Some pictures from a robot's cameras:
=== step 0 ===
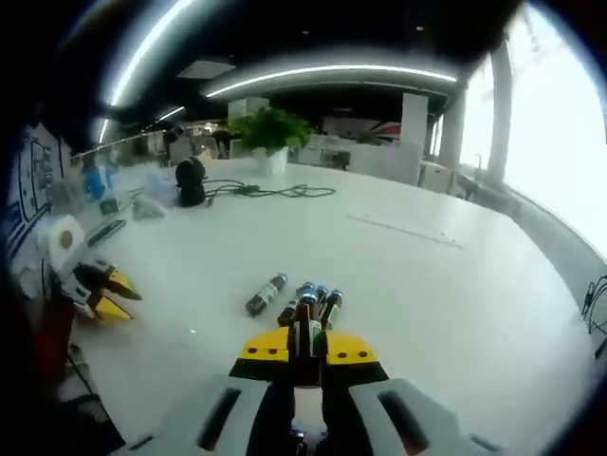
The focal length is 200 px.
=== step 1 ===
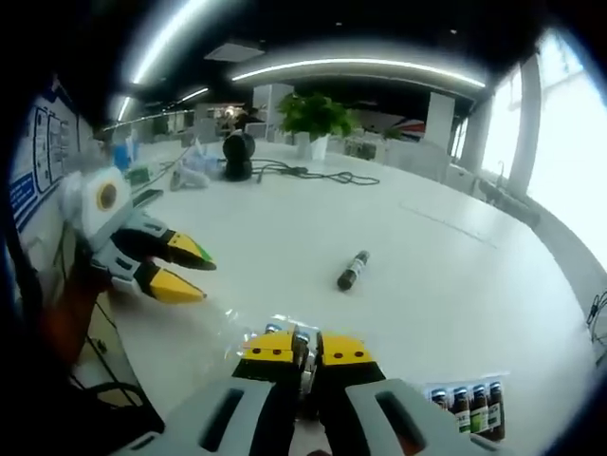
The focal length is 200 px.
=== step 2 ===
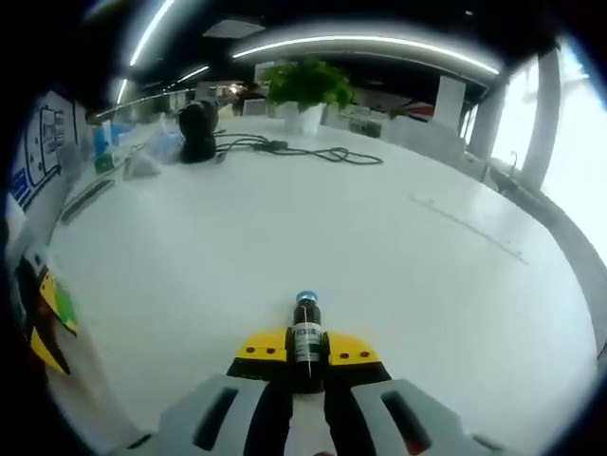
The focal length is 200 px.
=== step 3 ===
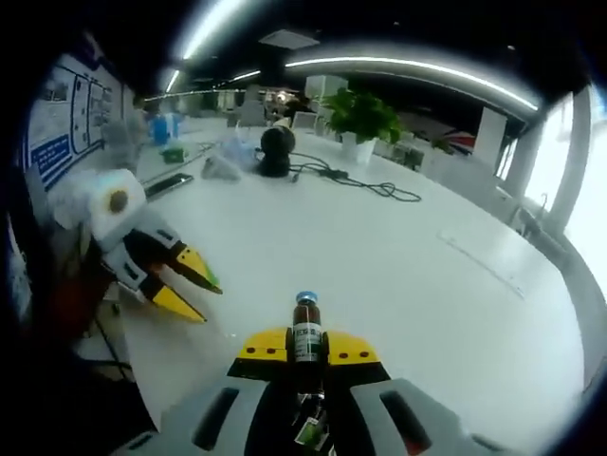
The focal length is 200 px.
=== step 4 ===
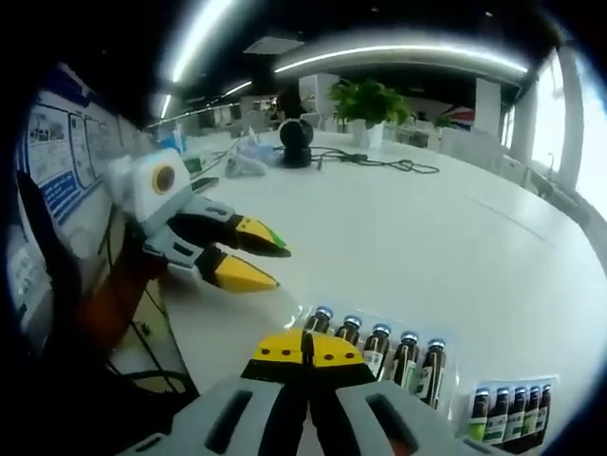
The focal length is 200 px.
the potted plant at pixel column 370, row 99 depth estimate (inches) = 25.4
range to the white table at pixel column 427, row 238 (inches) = 10.2
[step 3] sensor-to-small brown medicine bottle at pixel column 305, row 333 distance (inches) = 3.7
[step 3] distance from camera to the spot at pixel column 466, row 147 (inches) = 128.1
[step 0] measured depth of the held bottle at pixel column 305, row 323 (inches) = 4.4
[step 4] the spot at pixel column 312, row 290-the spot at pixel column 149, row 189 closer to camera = spot at pixel column 149, row 189
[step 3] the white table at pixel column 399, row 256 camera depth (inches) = 12.6
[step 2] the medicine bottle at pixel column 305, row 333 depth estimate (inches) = 3.8
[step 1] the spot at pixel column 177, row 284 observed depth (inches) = 5.4
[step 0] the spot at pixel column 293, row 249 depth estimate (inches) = 13.6
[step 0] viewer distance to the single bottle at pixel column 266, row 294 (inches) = 8.8
